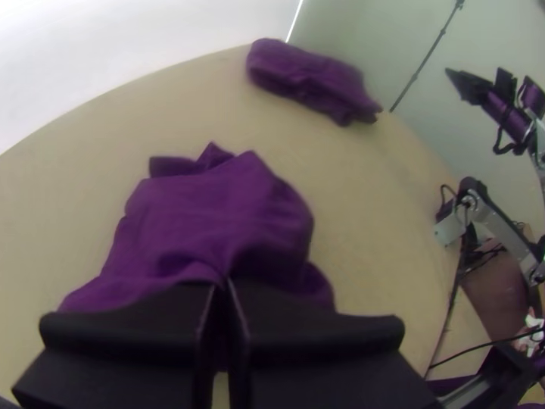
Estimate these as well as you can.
Between the spot at pixel column 301, row 93 and the spot at pixel column 394, row 88, the more distant from the lens is the spot at pixel column 394, row 88.
Measured in 3D, the distance from the spot at pixel column 5, row 205 to the spot at pixel column 387, row 22 is 209.3 centimeters.
The scene depth at the spot at pixel column 387, row 22 is 136.5 centimeters.
The depth of the spot at pixel column 125, row 131 is 35.5 centimeters.
The spot at pixel column 112, row 39 sits 41.0 centimeters from the camera.
Along the camera's viewing axis, the spot at pixel column 135, row 39 is 46.6 centimeters out.
